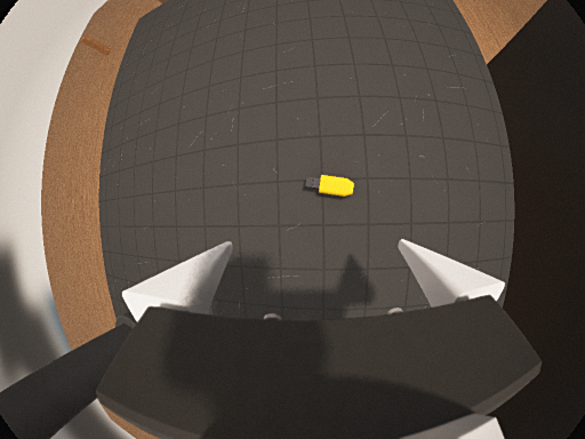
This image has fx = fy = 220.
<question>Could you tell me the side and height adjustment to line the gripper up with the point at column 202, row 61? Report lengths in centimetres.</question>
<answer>Left 12.7 cm / up 15.5 cm</answer>
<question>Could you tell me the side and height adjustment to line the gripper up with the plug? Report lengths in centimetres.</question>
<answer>Right 1.6 cm / up 1.4 cm</answer>
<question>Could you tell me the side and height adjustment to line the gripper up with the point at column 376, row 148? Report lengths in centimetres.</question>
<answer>Right 5.7 cm / up 4.6 cm</answer>
